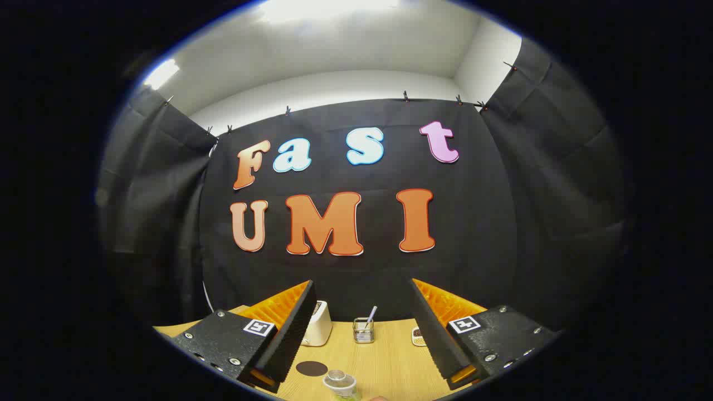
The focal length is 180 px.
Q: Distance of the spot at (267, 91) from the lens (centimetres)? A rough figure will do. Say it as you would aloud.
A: one hundred thirty-one centimetres
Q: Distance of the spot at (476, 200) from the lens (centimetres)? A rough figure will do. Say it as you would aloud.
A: sixty-eight centimetres
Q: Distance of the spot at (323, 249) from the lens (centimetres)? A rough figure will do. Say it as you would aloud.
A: seventy centimetres
